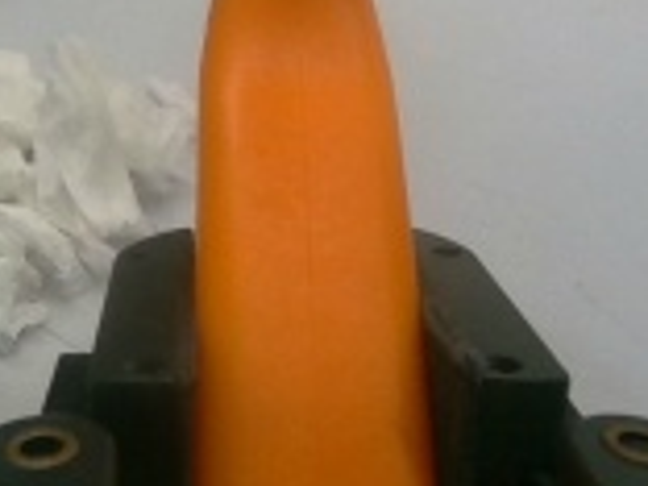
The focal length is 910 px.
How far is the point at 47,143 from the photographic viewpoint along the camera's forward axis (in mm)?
252

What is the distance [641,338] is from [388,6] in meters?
0.174

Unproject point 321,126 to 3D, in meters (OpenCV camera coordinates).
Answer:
(-0.001, -0.012, 0.097)

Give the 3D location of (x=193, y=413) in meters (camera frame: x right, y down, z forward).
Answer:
(-0.011, 0.015, 0.077)

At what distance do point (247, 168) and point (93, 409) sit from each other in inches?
1.25

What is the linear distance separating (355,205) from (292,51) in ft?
0.073

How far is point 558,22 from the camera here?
33.2cm

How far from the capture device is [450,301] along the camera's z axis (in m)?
0.090

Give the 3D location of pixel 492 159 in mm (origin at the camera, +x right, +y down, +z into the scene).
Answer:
(49, -25, 278)

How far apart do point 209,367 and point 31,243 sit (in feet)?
0.558

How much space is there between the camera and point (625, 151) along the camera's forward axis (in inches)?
10.91

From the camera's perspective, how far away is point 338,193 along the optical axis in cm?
9.3

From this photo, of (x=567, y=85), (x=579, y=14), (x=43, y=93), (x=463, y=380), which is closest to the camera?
(x=463, y=380)

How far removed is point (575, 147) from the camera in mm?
280

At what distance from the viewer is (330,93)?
0.100m

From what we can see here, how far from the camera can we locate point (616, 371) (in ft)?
0.715

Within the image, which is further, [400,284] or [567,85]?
[567,85]

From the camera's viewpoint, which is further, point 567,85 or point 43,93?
point 567,85

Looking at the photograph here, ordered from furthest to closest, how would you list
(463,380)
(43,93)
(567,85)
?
(567,85), (43,93), (463,380)

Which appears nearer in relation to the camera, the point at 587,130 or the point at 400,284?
the point at 400,284

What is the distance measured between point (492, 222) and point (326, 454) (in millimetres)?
185

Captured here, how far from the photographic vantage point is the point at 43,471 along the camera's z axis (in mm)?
65

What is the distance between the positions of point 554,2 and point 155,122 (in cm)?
15.4
